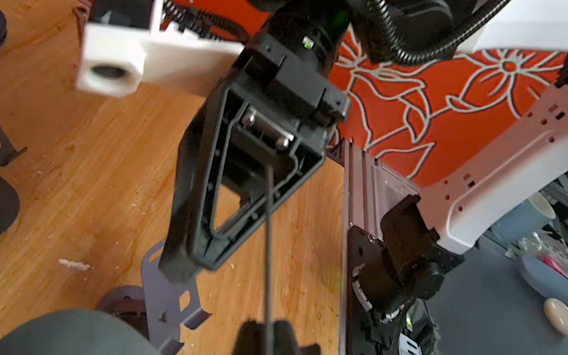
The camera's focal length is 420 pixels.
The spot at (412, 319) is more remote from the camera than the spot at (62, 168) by 16.3 centimetres.
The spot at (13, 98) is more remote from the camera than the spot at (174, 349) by 11.0 centimetres.
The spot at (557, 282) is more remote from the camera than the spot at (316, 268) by 28.6 centimetres.
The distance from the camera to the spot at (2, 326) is 35.2 centimetres.
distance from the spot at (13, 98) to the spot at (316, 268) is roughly 41.9 centimetres
